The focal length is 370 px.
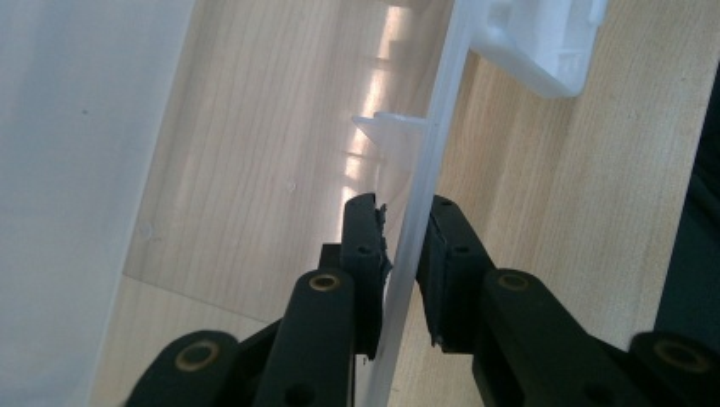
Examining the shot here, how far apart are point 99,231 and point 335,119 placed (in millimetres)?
152

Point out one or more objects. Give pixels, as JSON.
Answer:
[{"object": "latch", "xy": [542, 41]}]

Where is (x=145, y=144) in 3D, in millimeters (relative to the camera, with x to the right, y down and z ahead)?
(-126, -34, 214)

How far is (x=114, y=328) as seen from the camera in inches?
8.25

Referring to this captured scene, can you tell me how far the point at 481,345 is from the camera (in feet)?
0.238

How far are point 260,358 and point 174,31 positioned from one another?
0.212 meters

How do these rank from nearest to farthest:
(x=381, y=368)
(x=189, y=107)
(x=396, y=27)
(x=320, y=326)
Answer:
(x=320, y=326), (x=381, y=368), (x=396, y=27), (x=189, y=107)

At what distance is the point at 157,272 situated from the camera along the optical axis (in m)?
0.206

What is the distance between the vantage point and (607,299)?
160mm

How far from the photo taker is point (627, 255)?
159 millimetres

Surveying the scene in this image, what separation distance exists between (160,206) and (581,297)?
219 millimetres

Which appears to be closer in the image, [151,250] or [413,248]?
[413,248]

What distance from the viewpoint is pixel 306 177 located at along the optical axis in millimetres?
191

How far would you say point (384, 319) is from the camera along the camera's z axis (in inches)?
3.32

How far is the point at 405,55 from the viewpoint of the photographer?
0.183 m

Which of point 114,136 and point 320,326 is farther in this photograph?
point 114,136

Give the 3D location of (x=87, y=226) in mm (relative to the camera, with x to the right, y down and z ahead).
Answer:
(-157, 13, 210)

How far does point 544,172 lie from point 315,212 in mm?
111
